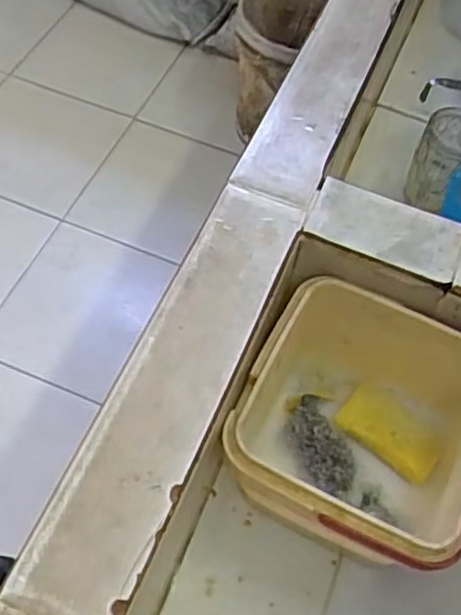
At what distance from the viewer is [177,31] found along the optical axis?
7.481 feet

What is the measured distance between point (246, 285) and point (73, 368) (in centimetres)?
110.4

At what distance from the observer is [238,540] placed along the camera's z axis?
69.3 cm

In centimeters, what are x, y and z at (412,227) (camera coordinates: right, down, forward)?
(17.0, -7.5, 65.1)

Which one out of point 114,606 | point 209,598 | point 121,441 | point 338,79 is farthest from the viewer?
point 338,79

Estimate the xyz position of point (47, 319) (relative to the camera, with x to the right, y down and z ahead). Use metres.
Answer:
(-0.445, 0.030, 1.689)

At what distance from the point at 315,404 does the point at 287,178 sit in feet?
0.755

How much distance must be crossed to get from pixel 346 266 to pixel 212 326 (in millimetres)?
151

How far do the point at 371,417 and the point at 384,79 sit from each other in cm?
55.9

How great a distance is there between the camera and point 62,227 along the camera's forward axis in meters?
1.877

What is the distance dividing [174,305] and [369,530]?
0.239 metres

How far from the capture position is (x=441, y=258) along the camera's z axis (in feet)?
2.097

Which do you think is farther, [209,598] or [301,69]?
[301,69]

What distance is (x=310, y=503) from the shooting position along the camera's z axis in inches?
21.79

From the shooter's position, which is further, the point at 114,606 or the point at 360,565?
the point at 360,565

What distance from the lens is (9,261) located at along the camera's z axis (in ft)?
5.923

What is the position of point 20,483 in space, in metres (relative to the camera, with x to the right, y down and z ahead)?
(-0.449, 0.376, 1.495)

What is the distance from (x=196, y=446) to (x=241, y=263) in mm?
171

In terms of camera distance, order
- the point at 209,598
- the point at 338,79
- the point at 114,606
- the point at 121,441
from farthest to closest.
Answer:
the point at 338,79, the point at 209,598, the point at 121,441, the point at 114,606

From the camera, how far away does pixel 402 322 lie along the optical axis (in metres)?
0.668

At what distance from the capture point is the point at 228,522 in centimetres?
70.2

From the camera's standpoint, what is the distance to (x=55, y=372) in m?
1.613

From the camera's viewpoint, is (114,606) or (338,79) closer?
(114,606)
